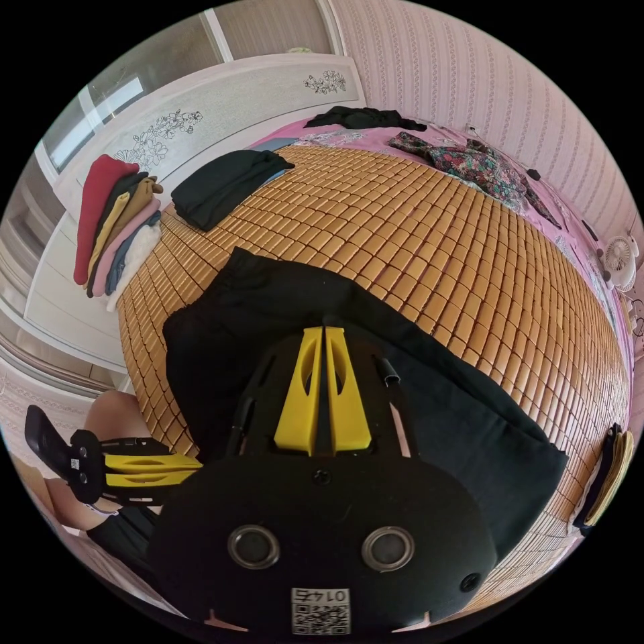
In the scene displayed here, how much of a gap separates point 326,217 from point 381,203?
11.0 cm

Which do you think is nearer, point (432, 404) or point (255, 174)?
point (432, 404)

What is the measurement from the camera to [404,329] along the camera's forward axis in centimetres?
17.6

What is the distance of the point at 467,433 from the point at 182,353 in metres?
0.330

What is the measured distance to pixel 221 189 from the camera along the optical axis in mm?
318

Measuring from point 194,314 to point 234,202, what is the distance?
322 mm

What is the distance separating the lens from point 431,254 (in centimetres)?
24.4

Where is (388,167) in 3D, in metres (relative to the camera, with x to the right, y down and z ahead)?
(0.163, -0.407, 0.358)

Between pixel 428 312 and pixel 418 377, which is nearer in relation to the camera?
pixel 418 377

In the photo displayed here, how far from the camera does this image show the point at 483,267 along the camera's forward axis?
0.738 ft

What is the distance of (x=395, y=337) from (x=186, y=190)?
0.558 m

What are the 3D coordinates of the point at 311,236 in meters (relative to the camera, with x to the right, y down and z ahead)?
(-0.020, -0.147, 0.282)

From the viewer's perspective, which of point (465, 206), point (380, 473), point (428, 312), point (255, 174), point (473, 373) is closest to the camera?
point (380, 473)

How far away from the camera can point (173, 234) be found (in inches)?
15.60

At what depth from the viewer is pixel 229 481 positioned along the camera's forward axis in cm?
4.0

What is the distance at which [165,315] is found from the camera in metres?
0.278

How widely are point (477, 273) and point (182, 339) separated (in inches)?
16.52

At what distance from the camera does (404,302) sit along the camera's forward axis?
22.5 centimetres

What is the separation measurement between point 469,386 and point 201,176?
66.8 centimetres

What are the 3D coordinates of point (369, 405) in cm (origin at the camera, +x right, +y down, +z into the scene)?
(1.8, 3.0, 6.9)

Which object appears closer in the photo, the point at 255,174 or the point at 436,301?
the point at 436,301

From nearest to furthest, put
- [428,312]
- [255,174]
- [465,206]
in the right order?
[428,312] → [465,206] → [255,174]

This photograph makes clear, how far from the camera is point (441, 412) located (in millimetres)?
154
